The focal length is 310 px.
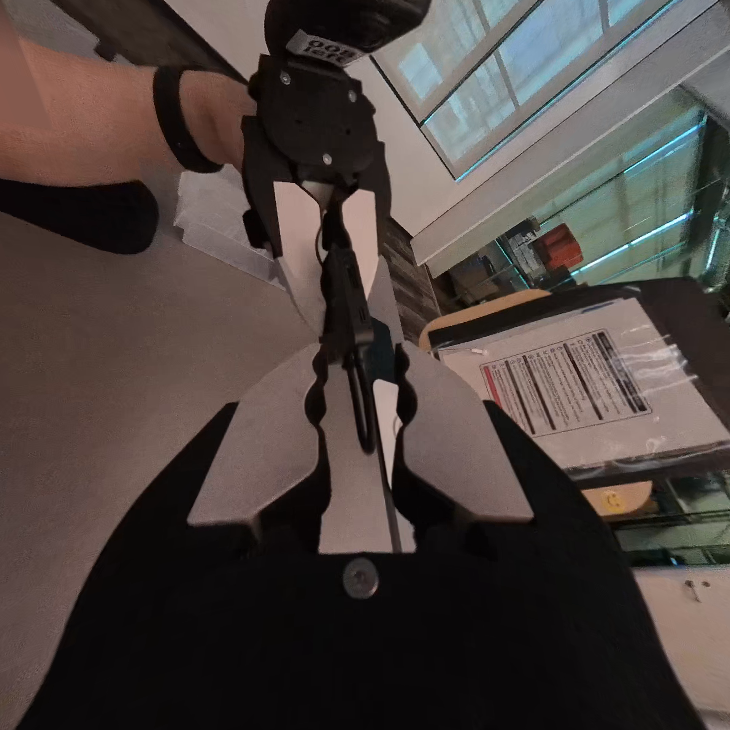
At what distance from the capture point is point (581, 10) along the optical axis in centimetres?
221.1

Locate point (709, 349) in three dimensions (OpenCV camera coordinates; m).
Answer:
(0.477, -0.021, 0.424)

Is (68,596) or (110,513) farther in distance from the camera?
(110,513)

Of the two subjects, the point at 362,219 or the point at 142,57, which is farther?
the point at 142,57

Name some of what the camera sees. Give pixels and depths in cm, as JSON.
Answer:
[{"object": "switch", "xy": [343, 292], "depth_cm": 17.3}]

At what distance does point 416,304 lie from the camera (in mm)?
3019

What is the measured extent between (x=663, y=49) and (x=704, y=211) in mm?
2777

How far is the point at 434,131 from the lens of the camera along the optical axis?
2.750 m

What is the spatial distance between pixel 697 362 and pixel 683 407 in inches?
3.45

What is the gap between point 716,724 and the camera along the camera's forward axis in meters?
2.332

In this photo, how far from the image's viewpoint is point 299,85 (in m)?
0.170

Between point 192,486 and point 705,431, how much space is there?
1.730 feet

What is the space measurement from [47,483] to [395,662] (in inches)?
12.64

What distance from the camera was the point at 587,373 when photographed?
43.1 centimetres

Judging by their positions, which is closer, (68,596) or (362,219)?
(362,219)

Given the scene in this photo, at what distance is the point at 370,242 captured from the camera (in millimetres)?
205

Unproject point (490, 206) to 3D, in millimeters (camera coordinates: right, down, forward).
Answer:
(1259, -1595, 3078)

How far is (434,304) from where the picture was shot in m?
3.409
